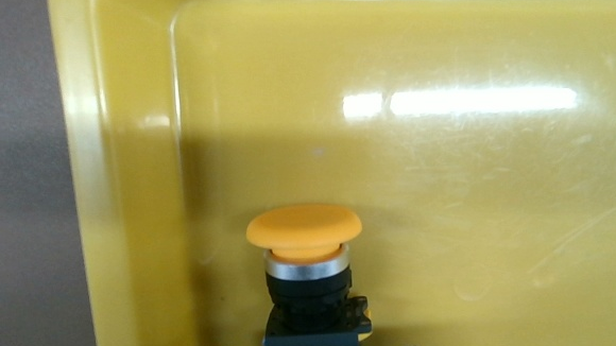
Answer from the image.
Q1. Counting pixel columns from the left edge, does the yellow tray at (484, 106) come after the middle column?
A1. yes

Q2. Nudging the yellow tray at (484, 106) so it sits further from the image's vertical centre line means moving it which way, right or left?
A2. right

